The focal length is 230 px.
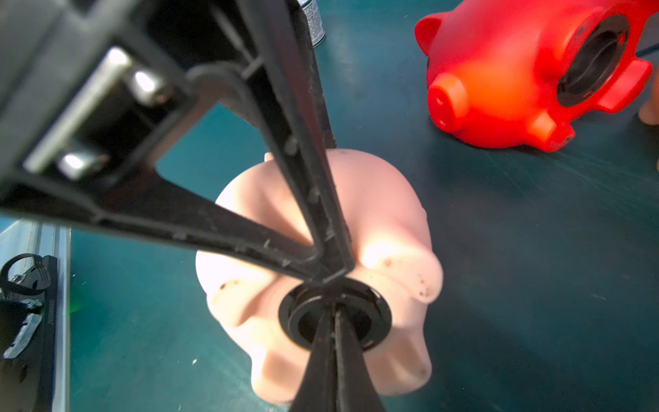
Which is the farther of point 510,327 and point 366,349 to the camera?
point 510,327

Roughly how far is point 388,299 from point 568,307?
11.2 cm

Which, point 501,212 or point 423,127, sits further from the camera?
point 423,127

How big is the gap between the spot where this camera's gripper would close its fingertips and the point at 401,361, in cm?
3.6

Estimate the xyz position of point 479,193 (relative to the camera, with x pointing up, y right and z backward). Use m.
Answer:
(0.002, 0.115, -0.175)

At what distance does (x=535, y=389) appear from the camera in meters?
0.112

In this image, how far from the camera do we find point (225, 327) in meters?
0.101

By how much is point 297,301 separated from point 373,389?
40 mm

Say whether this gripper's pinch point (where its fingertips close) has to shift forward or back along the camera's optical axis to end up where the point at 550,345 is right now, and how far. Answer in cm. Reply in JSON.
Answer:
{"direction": "forward", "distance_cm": 2.3}

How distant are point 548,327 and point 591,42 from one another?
0.150 meters

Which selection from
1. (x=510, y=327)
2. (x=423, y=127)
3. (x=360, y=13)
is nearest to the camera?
(x=510, y=327)

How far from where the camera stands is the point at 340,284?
91mm

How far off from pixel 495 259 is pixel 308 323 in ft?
0.416

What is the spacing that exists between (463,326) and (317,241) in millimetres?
115

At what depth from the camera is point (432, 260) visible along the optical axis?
0.275ft

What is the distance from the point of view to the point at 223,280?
0.084 m

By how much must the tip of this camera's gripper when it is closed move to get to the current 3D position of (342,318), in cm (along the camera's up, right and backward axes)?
(0.6, 0.5, 0.5)

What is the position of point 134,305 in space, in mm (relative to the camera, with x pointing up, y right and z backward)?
(-96, -182, -216)

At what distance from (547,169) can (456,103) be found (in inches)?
3.23

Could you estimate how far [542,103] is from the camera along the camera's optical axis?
142 mm

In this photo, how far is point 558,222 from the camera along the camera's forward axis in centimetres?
14.8

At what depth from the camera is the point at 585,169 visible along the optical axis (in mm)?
161

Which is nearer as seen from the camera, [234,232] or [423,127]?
[234,232]

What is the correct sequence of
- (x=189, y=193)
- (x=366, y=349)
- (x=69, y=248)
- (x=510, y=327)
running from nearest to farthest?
1. (x=189, y=193)
2. (x=366, y=349)
3. (x=510, y=327)
4. (x=69, y=248)

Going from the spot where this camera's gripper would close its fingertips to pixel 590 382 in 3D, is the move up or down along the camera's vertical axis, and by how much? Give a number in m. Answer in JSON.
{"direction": "down", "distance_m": 0.030}

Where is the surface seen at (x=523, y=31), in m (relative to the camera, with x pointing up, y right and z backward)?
(0.086, 0.109, -0.129)

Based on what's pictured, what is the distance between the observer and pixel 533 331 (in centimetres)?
12.3
